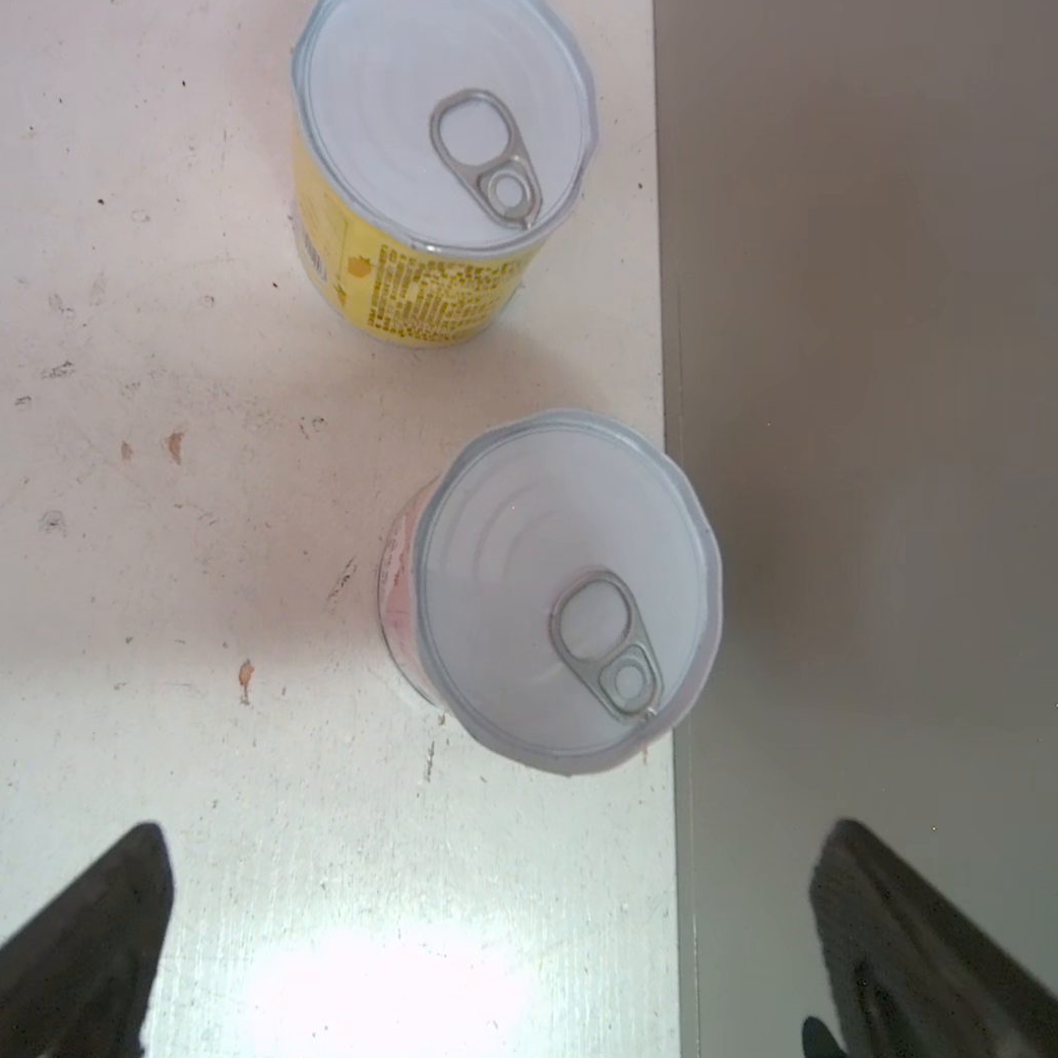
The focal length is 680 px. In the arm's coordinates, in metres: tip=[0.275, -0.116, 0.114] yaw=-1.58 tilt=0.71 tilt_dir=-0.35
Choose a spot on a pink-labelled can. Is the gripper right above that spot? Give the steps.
Pink-labelled can: pixel (554, 552)
Spot straight below the gripper: (379, 746)
Offset right in the image ~ 0.029 m
Offset up in the image ~ 0.046 m
Image right, in the arm's axes = (cos(yaw), sin(yaw)) = (cos(-1.58), sin(-1.58)) = (-0.009, -1.000)
Image up, in the arm's axes = (-sin(yaw), cos(yaw)) = (1.000, -0.009)
Move = offset right * image right + offset up * image up = 0.029 * (-0.009, -1.000) + 0.046 * (1.000, -0.009) = (0.046, -0.029) m
Goal = tip + move = (0.275, -0.116) + (0.046, -0.029) = (0.321, -0.145) m
Length of the move = sqrt(0.046**2 + (-0.029)**2) = 0.054 m
Lined up (within 0.02 m)? 0.054 >= 0.02, so no
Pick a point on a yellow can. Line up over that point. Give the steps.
Yellow can: pixel (445, 103)
Spot straight below the gripper: (379, 746)
Offset right in the image ~ 0.003 m
Offset up in the image ~ 0.143 m
Image right, in the arm's axes = (cos(yaw), sin(yaw)) = (cos(-1.58), sin(-1.58)) = (-0.009, -1.000)
Image up, in the arm's axes = (-sin(yaw), cos(yaw)) = (1.000, -0.009)
Move = offset right * image right + offset up * image up = 0.003 * (-0.009, -1.000) + 0.143 * (1.000, -0.009) = (0.143, -0.004) m
Goal = tip + move = (0.275, -0.116) + (0.143, -0.004) = (0.418, -0.120) m
Length of the move = sqrt(0.143**2 + (-0.004)**2) = 0.143 m
Lined up to begin with (within 0.02 m)? 0.143 >= 0.02, so no
